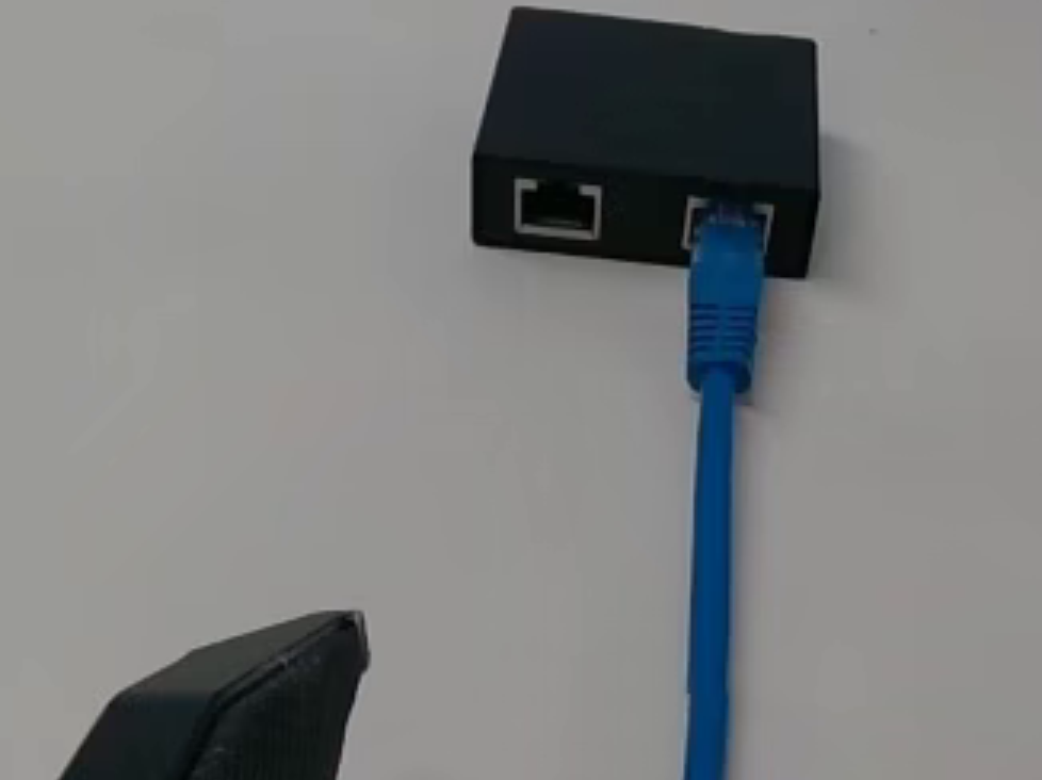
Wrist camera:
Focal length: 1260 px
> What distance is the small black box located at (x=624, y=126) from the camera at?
roughly 0.200 m
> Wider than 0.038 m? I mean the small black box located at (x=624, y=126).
yes
